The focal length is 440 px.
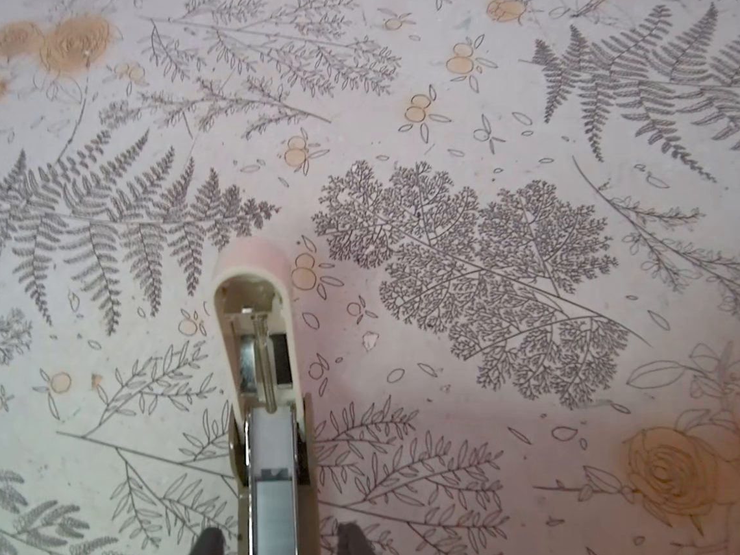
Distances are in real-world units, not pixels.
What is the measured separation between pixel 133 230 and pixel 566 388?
0.189m

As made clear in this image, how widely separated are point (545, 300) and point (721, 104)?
0.416 ft

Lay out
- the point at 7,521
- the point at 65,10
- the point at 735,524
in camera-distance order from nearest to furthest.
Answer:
1. the point at 7,521
2. the point at 735,524
3. the point at 65,10

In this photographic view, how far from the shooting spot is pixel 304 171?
0.676 feet

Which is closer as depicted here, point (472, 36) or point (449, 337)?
point (449, 337)

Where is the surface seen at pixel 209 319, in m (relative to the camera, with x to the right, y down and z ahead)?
(-0.068, 0.016, 0.173)

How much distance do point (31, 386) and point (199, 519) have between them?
0.289 feet

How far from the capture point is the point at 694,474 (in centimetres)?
16.7

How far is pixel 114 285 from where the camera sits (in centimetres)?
17.5

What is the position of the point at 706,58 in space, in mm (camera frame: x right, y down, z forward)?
(152, -95, 247)

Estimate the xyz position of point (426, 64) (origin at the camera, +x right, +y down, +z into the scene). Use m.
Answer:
(0.025, -0.100, 0.237)

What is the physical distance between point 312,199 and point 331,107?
52 millimetres

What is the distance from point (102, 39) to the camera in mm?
234

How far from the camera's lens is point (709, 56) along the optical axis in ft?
0.813

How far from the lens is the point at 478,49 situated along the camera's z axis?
9.57 inches

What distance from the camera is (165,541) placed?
0.139m

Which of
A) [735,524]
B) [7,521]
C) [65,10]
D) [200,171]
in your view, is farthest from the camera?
[65,10]

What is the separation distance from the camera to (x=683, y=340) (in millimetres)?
187

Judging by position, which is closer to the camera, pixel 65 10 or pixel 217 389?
pixel 217 389

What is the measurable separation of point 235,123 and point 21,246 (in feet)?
0.386

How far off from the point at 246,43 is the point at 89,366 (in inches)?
7.04

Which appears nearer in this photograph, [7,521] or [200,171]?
[7,521]

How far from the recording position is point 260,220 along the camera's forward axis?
0.636 feet
